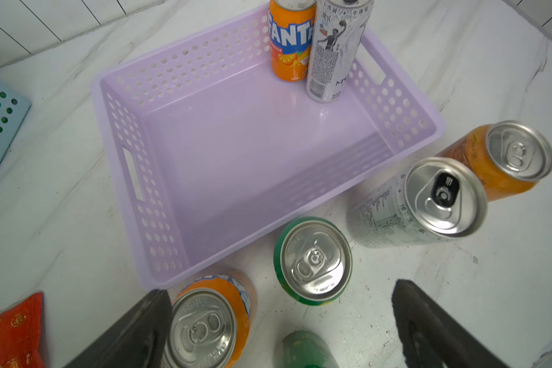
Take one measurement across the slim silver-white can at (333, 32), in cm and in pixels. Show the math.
Real size ~ 5.1 cm
Endpoints: (314, 28), (361, 39)
Apparent size = sqrt((361 - 314)**2 + (39 - 28)**2) = 48 px
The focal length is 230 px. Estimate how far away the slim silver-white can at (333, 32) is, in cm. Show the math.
Depth = focal length * real size / apparent size = 230 * 5.1 / 48 = 24.4 cm
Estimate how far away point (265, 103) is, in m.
0.342
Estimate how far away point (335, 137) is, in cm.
32.0
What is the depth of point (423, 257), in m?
0.272
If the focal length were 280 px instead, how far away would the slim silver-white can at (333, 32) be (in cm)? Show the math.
Depth = focal length * real size / apparent size = 280 * 5.1 / 48 = 29.8 cm
